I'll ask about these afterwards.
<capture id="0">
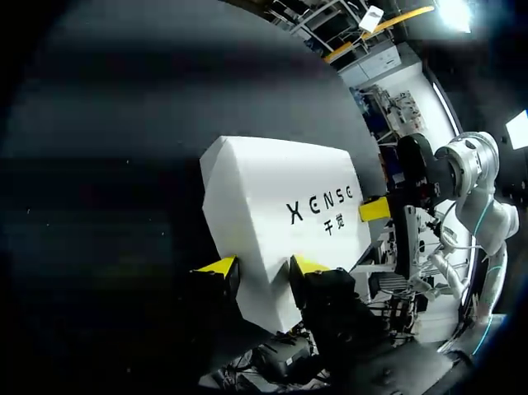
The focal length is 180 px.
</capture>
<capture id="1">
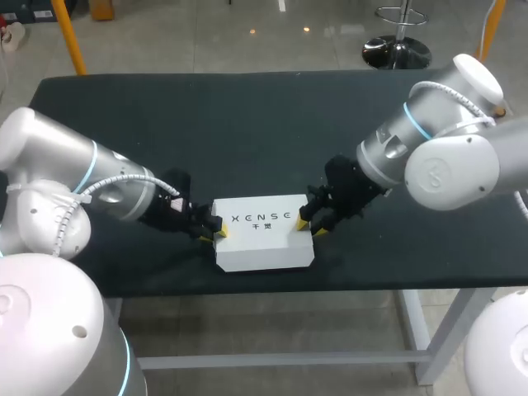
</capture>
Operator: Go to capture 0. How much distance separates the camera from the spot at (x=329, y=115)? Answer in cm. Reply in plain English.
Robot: The estimated depth of the spot at (x=329, y=115) from the camera is 32.9 cm.
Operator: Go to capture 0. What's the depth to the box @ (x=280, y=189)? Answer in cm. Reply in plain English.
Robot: The camera sees the box @ (x=280, y=189) at a depth of 12.3 cm.
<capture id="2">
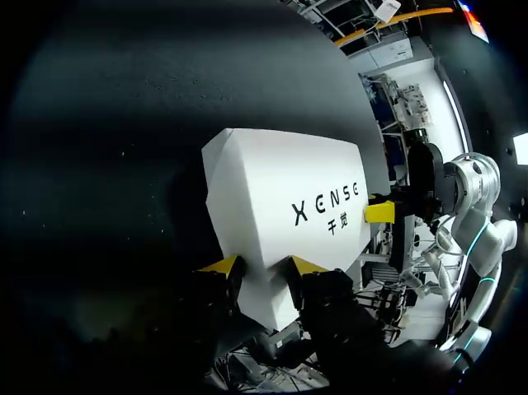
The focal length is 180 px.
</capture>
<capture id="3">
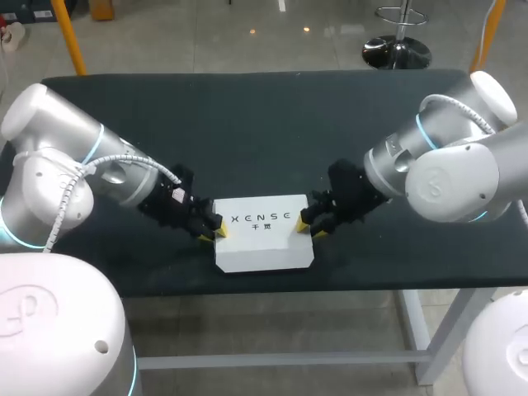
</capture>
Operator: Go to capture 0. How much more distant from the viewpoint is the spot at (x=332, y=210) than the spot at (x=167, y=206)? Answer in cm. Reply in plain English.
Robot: The depth of the spot at (x=332, y=210) exceeds that of the spot at (x=167, y=206) by 5.5 cm.
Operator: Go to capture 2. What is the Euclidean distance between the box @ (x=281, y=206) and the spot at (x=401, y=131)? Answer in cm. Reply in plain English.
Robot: From the box @ (x=281, y=206) to the spot at (x=401, y=131) it is 451.9 cm.
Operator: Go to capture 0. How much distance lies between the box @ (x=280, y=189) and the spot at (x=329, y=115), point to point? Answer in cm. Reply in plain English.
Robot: In the real scene, the box @ (x=280, y=189) and the spot at (x=329, y=115) are separated by 29.2 cm, point to point.
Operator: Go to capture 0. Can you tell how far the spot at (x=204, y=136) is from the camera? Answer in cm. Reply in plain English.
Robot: The spot at (x=204, y=136) is at a depth of 13.7 cm.
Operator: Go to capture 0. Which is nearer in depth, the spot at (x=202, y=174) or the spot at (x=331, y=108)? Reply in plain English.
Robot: Of the two, the spot at (x=202, y=174) and the spot at (x=331, y=108), the one nearest the camera is the spot at (x=202, y=174).
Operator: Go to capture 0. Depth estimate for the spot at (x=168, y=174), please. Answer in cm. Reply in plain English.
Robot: The distance from the camera to the spot at (x=168, y=174) is 11.2 cm.
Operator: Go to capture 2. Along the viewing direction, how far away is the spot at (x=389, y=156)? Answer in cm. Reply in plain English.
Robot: Seen from the camera, the spot at (x=389, y=156) lies at a depth of 340.2 cm.
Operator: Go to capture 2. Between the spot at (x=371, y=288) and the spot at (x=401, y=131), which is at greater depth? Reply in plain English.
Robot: Seen from the camera, of the spot at (x=371, y=288) and the spot at (x=401, y=131) the further one is the spot at (x=401, y=131).
